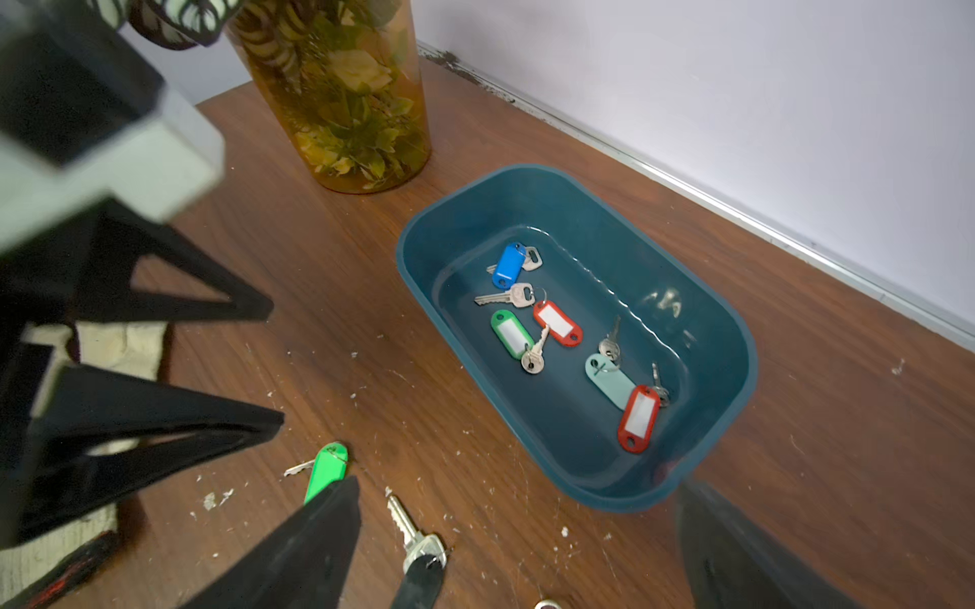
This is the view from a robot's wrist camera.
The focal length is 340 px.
Question: Before approaching the plant pot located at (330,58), how far must I move horizontally and vertically to be lined up (inches)? Positive means right and up.
Answer: (-5.8, 5.3)

Question: How far must the end effector move forward until its tips are level with the red tag located at (638,421) (inches)?
Answer: 5.2

Question: How much reach is still needed along the approach axis to get level with the green tag located at (333,455) (inches)?
Answer: 4.4

Question: Operator question: is the green tag located at (333,455) to the gripper's left in this view? True or false?
Answer: True

Question: Give me the side offset to the red tag located at (638,421), measured from the fingertips. Use inches. Use signs: + is right.
Answer: 4.1

Question: how far is the green-tagged key located at (516,339) away from the gripper tips
Use inches.
Answer: 7.9

